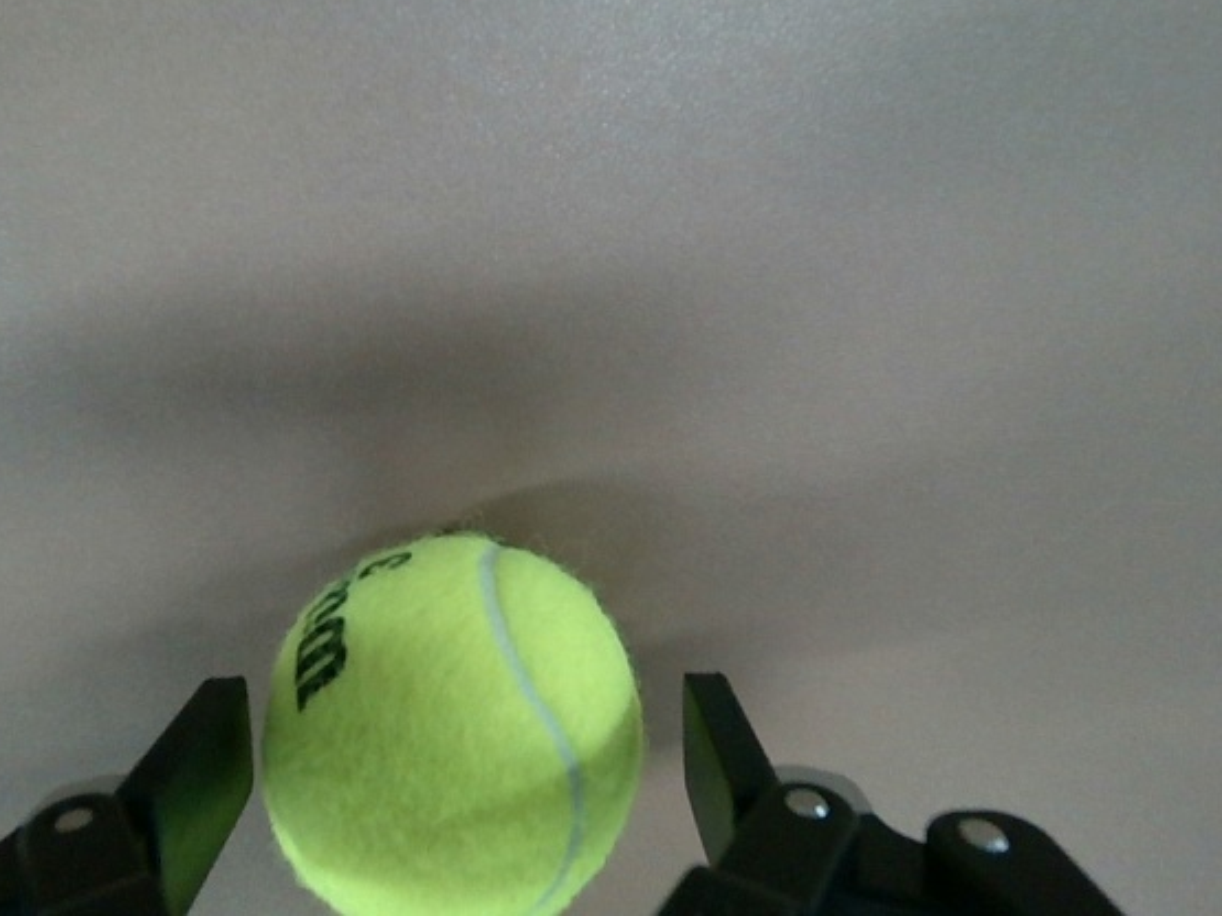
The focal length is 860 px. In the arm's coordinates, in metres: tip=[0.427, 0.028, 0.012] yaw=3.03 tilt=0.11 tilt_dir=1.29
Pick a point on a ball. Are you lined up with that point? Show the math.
Ball: pixel (456, 725)
Where the gripper would land: (466, 701)
Gap right in the image ≈ 0.002 m
Gap up in the image ≈ 0.019 m (measured parallel to the ground, though from here the point appears below the landing spot)
Image right, in the arm's axes = (cos(yaw), sin(yaw)) = (cos(3.03), sin(3.03)) = (-0.994, 0.111)
Image up, in the arm's axes = (-sin(yaw), cos(yaw)) = (-0.111, -0.994)
Move = gap right × image right + gap up × image up = 0.002 × (-0.994, 0.111) + 0.019 × (-0.111, -0.994) = (-0.004, -0.019) m
Goal = tip + move = (0.427, 0.028) + (-0.004, -0.019) = (0.423, 0.009) m
Distance to move = √((-0.004)² + (-0.019)²) = 0.019 m
Lined up (within 0.02 m)? 0.019 < 0.02, so yes
